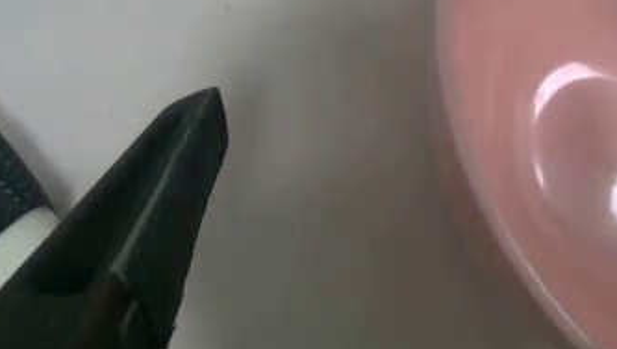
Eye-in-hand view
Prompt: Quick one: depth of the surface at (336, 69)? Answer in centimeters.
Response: 20.4 centimeters.

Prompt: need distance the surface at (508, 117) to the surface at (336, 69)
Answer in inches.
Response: 2.5 inches.

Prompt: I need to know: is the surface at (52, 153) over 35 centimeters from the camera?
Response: No.

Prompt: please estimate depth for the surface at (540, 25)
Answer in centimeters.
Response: 16.8 centimeters.

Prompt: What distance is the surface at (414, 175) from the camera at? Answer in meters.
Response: 0.195 meters.

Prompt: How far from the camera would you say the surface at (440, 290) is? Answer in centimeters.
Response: 18.5 centimeters.

